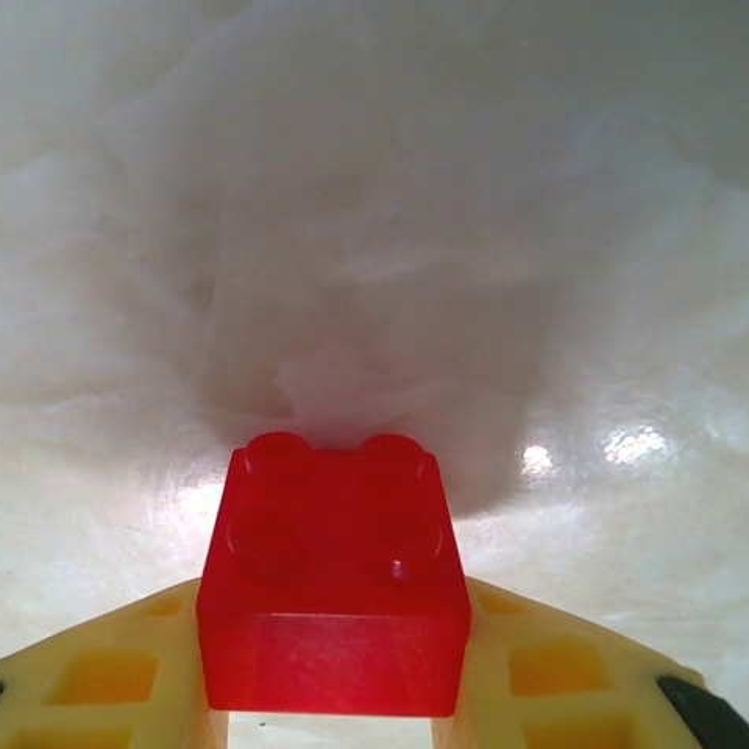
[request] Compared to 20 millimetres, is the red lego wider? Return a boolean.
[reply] True
